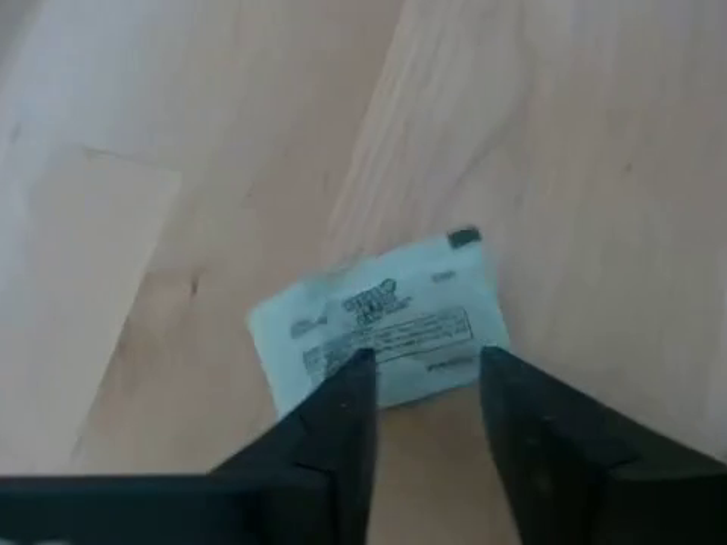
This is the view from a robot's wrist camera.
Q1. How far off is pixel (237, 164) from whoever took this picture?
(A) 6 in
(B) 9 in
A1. A

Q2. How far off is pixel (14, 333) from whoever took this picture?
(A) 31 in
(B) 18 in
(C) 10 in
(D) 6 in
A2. D

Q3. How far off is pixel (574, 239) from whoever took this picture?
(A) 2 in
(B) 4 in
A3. B

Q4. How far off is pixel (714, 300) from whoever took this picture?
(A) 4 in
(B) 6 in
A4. A

